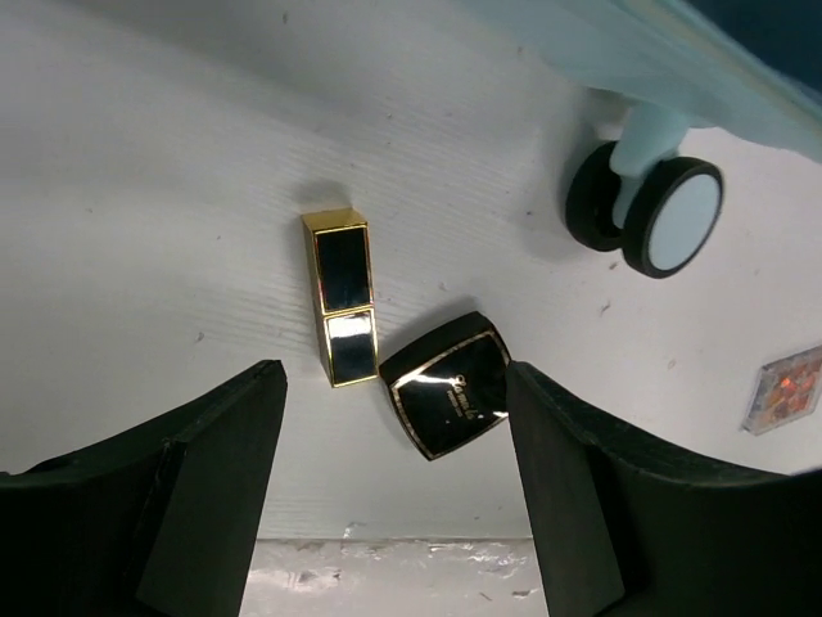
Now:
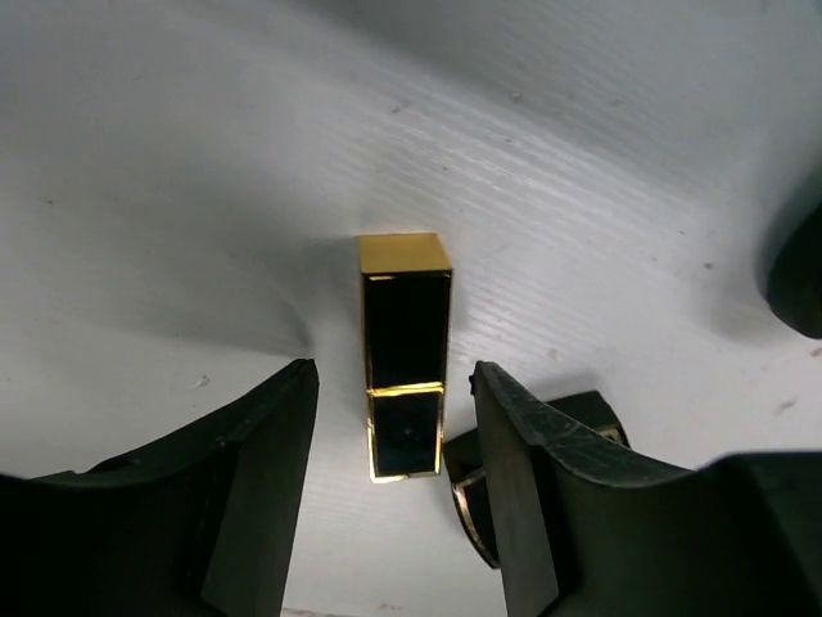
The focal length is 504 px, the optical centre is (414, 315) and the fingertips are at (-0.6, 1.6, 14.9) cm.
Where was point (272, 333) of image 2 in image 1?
[251, 290]
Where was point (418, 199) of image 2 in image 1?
[338, 186]
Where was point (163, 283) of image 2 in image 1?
[167, 262]
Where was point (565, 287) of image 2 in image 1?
[441, 236]
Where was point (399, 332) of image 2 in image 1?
[339, 269]
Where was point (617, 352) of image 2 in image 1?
[484, 280]
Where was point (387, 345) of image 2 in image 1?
[332, 278]
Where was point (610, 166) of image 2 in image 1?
[454, 154]
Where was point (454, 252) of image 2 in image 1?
[365, 218]
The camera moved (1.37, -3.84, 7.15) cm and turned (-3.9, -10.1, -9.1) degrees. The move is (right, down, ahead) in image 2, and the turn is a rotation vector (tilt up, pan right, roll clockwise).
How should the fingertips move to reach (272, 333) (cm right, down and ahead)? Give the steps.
Same point in image 1: (251, 290)
Lens distortion: small
With the camera's turn undone = (251, 290) rotated by (3.9, 10.1, 9.1) degrees = (352, 239)
Parallax in y = 239 - 333 = -94 px
Pixels from centre = 239 - 315 = -76 px
Depth = (focal length · move down - pixels from centre · move ahead) / parallax = (504 · (-3.84) - (-76) · 7.15) / (-94) = (-1935.36 - (-543.4)) / (-94) = -1391.96 / (-94) = 14.8 cm
Right of the camera = (x - centre x) · depth / focal length = (272 - 414) · 14.8 / 504 = -4.2 cm
Down from the camera = (y - centre y) · depth / focal length = (333 - 315) · 14.8 / 504 = 0.5 cm
Offset = (right, down, depth) - fingertips = (-4.2, 0.5, 14.8) - (-0.6, 1.6, 14.9) = (-3.6, -1.1, -0.1) cm
Would closing now pinch that exact spot? maybe
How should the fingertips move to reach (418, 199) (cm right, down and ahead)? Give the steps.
Same point in image 1: (338, 186)
Lens distortion: small
With the camera's turn undone = (338, 186) rotated by (3.9, 10.1, 9.1) degrees = (451, 146)
Parallax in y = 146 - 199 = -53 px
Pixels from centre = 146 - 315 = -169 px
Depth = (focal length · move down - pixels from centre · move ahead) / parallax = (504 · (-3.84) - (-169) · 7.15) / (-53) = (-1935.36 - (-1208.35)) / (-53) = -727.01 / (-53) = 13.7 cm
Right of the camera = (x - centre x) · depth / focal length = (418 - 414) · 13.7 / 504 = 0.1 cm
Down from the camera = (y - centre y) · depth / focal length = (199 - 315) · 13.7 / 504 = -3.2 cm
Offset = (right, down, depth) - fingertips = (0.1, -3.2, 13.7) - (-0.6, 1.6, 14.9) = (0.7, -4.8, -1.2) cm
Would closing now pinch that exact spot? no
